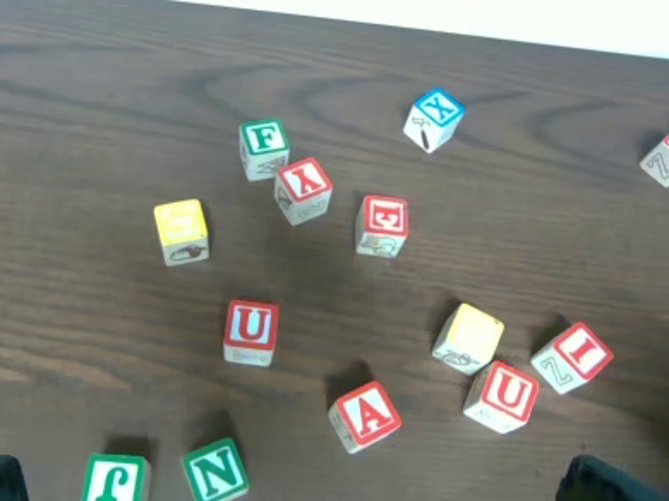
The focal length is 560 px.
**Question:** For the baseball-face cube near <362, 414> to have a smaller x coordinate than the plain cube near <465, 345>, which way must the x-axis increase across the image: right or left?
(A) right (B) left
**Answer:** A

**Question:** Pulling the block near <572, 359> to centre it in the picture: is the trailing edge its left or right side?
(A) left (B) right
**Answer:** B

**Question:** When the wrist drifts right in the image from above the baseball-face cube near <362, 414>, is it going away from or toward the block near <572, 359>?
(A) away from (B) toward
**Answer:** B

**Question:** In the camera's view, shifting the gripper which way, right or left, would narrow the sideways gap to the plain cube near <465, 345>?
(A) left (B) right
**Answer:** B

